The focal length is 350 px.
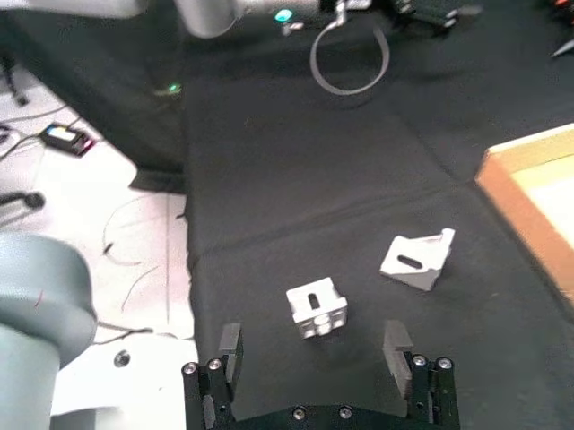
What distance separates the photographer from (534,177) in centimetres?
31.7

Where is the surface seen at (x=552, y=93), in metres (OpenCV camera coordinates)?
(0.288, -0.133, 0.380)

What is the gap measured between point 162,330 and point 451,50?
932 millimetres

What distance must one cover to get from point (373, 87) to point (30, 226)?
1.353 metres

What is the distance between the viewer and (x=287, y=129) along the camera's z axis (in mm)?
397

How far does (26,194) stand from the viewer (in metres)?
1.297

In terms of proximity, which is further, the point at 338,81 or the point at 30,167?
the point at 30,167

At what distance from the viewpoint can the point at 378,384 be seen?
238 mm

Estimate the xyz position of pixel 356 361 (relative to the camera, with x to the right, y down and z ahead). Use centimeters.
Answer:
(4.9, 10.3, 24.8)

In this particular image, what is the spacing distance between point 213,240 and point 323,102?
0.697 ft

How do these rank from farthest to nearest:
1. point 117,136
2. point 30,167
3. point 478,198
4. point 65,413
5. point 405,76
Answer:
point 30,167 > point 117,136 > point 65,413 > point 405,76 > point 478,198

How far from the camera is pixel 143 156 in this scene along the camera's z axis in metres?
1.145

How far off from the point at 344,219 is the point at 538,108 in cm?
24.8

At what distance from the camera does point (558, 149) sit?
312mm

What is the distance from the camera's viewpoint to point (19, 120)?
1.646m

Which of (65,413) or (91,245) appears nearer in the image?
(65,413)

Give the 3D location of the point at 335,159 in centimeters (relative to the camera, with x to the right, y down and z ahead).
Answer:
(5.1, -5.8, 36.3)

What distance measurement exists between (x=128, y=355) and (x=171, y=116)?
66.3 cm

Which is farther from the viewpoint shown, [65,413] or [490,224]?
[65,413]

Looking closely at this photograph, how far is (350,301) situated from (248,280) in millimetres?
85

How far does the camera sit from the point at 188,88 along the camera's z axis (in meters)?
0.470

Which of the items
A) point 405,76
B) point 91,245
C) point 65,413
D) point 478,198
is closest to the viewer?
point 478,198

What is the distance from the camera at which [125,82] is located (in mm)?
921
